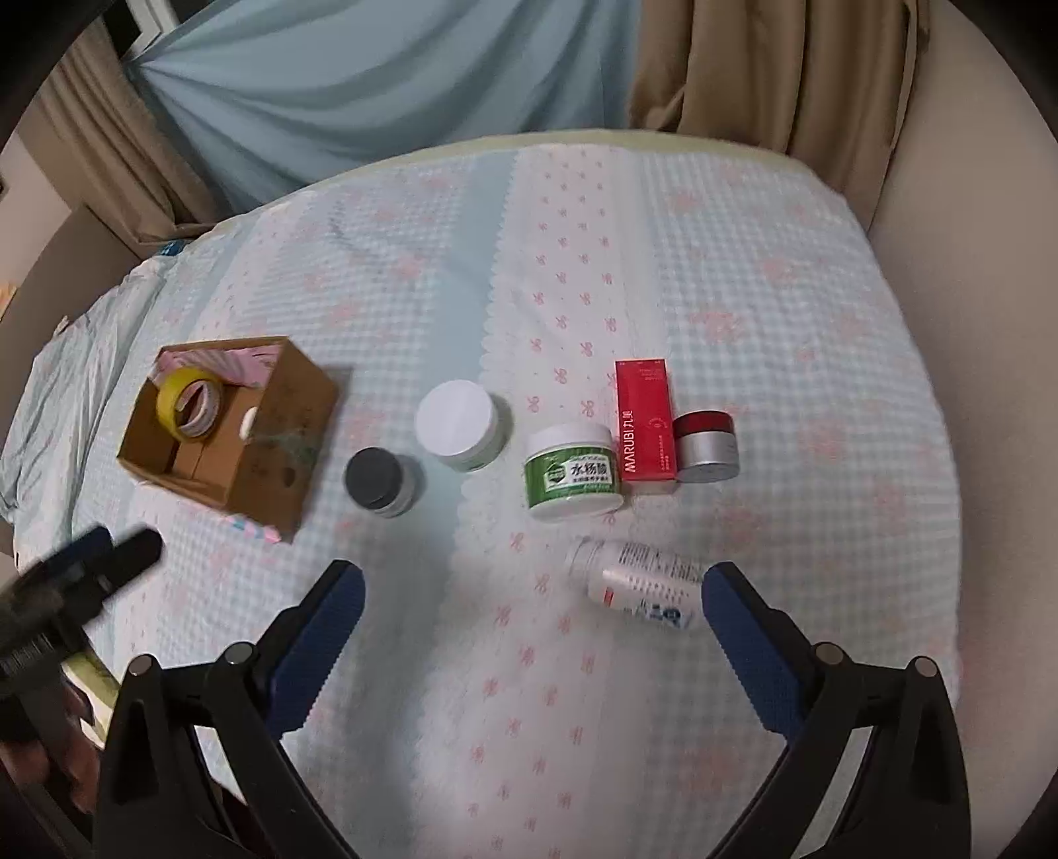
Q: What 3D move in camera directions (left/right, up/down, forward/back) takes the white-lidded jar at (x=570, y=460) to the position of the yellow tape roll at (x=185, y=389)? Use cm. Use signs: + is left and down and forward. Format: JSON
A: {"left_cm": 46.1, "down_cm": -8.2, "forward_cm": 8.5}
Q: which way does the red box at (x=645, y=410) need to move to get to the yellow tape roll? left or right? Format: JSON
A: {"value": "left"}
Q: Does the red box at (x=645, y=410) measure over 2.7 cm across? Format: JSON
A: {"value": true}
